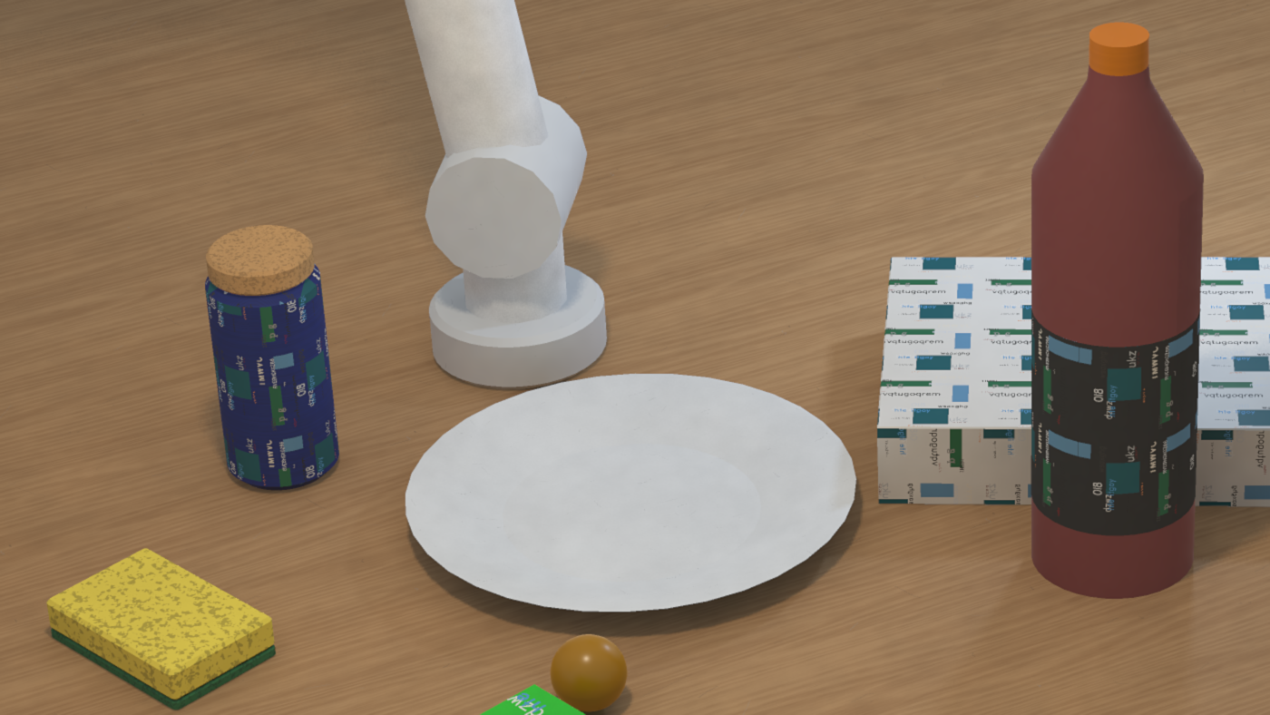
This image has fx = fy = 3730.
how far is the bottle at <1115, 333> from the jar at <271, 357> in real life
Answer in a sentence.
The actual distance between the jar at <271, 357> and the bottle at <1115, 333> is close to 48 cm.
What depth does the camera see the bottle at <1115, 333> at? Answer in a sentence.
The bottle at <1115, 333> is at a depth of 191 cm.
Estimate depth: the spot at pixel <1206, 249>. Answer in a sentence.
The scene depth at the spot at pixel <1206, 249> is 233 cm.
Depth estimate for the plate at <630, 492>, please. Answer in a sentence.
The z-distance from the camera to the plate at <630, 492> is 211 cm.
Check whether the sponge at <161, 628> lies at a greater depth than the spot at pixel <231, 5>.
No
How far away from the viewer does the jar at <271, 357> sit? Answer in a sentence.
The camera sees the jar at <271, 357> at a depth of 209 cm.
